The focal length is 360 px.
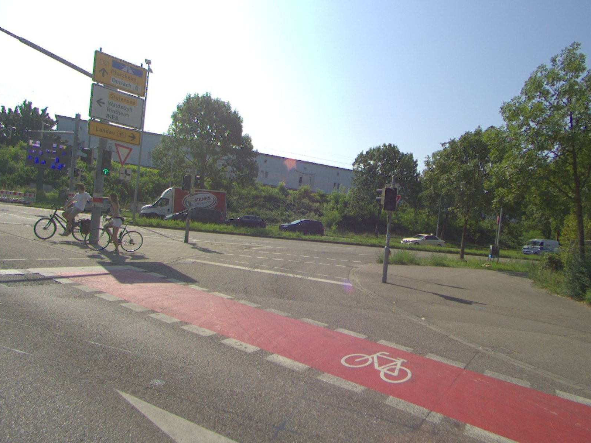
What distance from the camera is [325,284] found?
404 inches

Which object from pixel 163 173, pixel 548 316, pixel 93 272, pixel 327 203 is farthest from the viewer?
pixel 327 203

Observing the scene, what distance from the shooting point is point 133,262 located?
9.74 meters

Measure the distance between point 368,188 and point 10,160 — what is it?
42.3 metres

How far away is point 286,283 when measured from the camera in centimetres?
960

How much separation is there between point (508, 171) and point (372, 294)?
6.36m

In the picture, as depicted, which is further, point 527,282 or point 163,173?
point 163,173

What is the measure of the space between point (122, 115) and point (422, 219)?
5667 cm

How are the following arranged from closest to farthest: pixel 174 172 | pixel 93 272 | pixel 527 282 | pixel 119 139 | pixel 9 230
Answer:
pixel 93 272 < pixel 119 139 < pixel 9 230 < pixel 527 282 < pixel 174 172

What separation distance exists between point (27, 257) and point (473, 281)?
14670 millimetres

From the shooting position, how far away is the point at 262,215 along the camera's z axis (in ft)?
154

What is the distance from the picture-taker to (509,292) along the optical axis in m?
12.1

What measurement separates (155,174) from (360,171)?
89.1 ft

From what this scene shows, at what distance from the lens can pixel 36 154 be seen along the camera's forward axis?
3907 cm

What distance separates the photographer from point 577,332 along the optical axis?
7.26 meters

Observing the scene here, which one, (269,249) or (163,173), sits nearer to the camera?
(269,249)

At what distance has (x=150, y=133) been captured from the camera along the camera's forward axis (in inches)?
2914

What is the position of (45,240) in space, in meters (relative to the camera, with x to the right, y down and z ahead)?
(-8.12, 0.61, 12.03)

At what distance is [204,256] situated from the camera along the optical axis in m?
13.2

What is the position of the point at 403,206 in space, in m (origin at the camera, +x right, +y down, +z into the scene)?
(15.04, -1.99, 50.30)

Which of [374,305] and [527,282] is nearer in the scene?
[374,305]

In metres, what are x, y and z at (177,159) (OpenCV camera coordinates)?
(-12.76, -6.47, 40.17)

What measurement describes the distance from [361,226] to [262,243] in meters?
31.8
